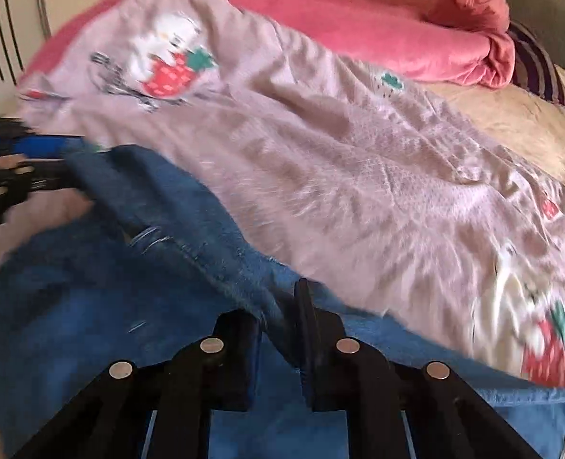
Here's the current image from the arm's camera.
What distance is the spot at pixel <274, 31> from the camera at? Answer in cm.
Around 36.7 centimeters
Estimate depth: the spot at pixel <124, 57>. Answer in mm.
Around 338 millimeters
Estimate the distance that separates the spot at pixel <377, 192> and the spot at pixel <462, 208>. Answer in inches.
Around 3.6 inches
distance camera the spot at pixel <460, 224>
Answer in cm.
Around 23.9 centimeters
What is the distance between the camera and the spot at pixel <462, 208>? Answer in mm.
Around 246 millimeters
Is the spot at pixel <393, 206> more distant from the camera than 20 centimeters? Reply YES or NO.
YES
